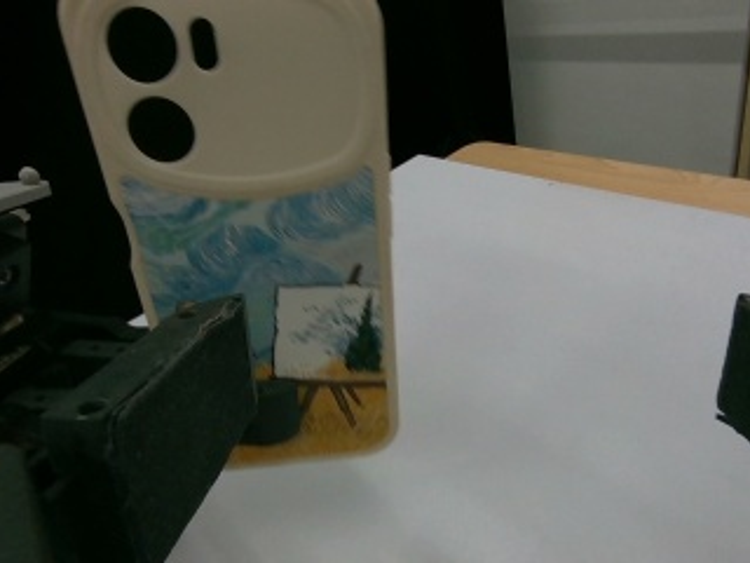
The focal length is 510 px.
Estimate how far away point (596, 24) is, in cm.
143.3
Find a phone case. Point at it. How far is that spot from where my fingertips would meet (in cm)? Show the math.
Where the fingertips would meet: at (479, 310), depth ≈ 11.2 cm
Phone case: at (230, 87), depth ≈ 13.4 cm
Forward = object depth − fingertip depth = 13.4 − 11.2 = 2.2 cm
Right of the fingertips ≈ -6.4 cm
Down from the fingertips ≈ -5.7 cm
Total distance = √(forward² + right² + down²) = √(2.2² + (-6.4)² + (-5.7)²) = 8.8 cm
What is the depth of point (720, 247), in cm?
36.1
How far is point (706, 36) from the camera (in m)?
1.259
